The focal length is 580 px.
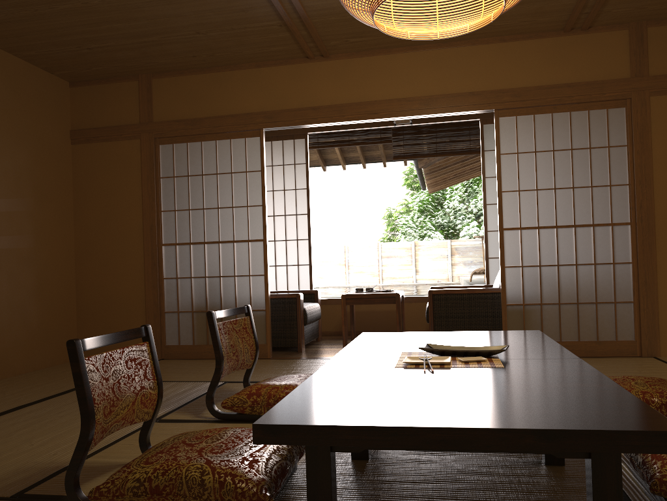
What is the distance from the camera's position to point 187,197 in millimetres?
8880

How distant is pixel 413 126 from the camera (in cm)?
637

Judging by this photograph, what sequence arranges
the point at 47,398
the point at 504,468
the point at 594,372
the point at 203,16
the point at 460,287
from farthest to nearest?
1. the point at 460,287
2. the point at 203,16
3. the point at 47,398
4. the point at 504,468
5. the point at 594,372

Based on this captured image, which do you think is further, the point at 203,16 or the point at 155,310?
the point at 155,310

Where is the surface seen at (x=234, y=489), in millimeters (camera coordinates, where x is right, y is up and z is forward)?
(-286, -658, 1672)

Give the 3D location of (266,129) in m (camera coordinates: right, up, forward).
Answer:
(-0.57, 1.13, 4.91)

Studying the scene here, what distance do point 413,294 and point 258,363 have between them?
12.2 ft

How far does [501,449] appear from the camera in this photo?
1332 millimetres

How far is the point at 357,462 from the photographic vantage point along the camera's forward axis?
219 cm

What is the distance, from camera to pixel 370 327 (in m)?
6.38

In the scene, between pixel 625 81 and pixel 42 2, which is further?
pixel 625 81

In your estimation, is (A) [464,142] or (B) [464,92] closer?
(B) [464,92]

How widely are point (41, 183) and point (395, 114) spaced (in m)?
2.98

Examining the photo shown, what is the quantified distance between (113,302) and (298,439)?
415 cm

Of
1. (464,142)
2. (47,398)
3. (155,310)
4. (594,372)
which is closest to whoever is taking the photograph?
(594,372)

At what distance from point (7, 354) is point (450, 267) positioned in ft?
30.3

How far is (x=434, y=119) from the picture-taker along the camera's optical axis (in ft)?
20.5

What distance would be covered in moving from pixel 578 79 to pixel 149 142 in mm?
3560

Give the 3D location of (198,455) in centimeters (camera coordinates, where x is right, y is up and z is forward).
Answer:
(-43, -61, 183)

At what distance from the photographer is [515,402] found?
1.57 meters

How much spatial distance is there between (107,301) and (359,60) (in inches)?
119

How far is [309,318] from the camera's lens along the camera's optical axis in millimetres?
5361

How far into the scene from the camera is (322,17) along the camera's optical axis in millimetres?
4062
